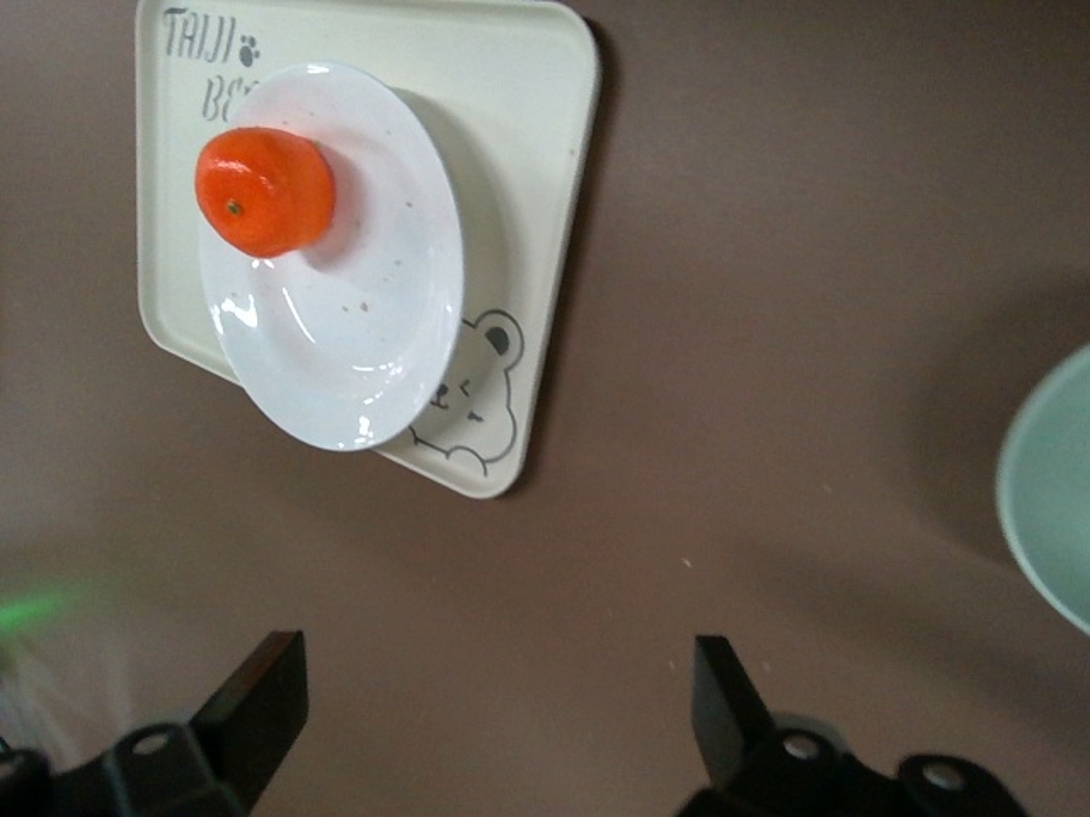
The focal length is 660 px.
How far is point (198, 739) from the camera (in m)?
0.111
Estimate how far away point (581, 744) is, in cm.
39.9
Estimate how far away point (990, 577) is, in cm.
27.0
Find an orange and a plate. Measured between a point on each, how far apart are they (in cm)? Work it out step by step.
Orange: at (266, 194), depth ≈ 36.4 cm
Plate: at (338, 331), depth ≈ 44.0 cm
Gap in the image plane ≈ 6.9 cm
Depth gap = 44.0 - 36.4 = 7.6 cm
Straight-line distance = √(gap in the image plane² + depth gap²) = √(6.9² + 7.6²) = 10.3 cm
